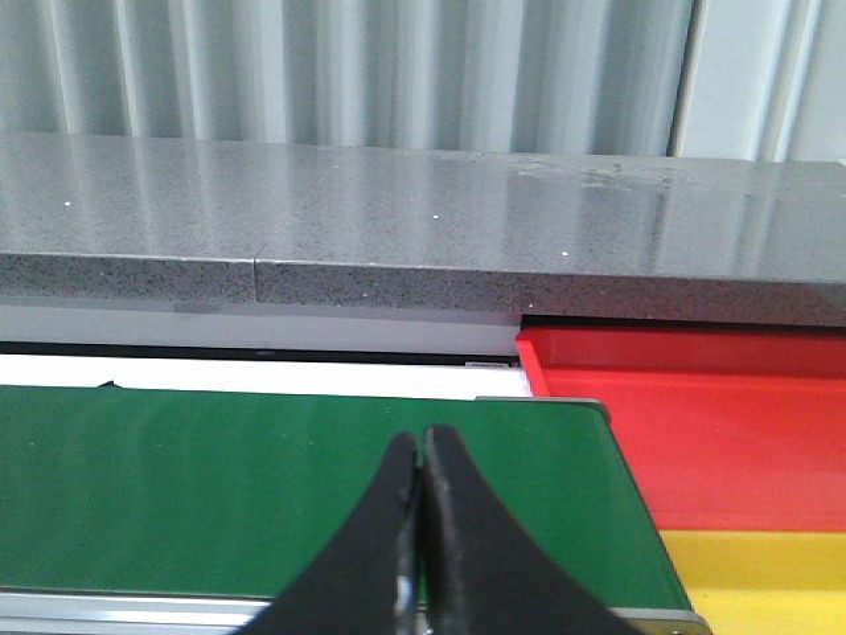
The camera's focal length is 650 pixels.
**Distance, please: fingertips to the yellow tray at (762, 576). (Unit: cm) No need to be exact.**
Around 31 cm.

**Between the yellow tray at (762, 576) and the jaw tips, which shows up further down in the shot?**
The yellow tray at (762, 576).

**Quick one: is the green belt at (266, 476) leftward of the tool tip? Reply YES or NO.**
YES.

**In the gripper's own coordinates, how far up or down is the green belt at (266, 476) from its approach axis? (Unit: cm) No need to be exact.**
12 cm down.

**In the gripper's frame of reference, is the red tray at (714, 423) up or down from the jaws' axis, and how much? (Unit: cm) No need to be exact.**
19 cm down.

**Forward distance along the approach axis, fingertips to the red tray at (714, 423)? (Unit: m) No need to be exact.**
Around 0.33 m.

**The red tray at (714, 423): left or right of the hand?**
Right.

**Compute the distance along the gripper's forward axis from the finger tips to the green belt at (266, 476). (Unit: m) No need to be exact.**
Around 0.17 m.

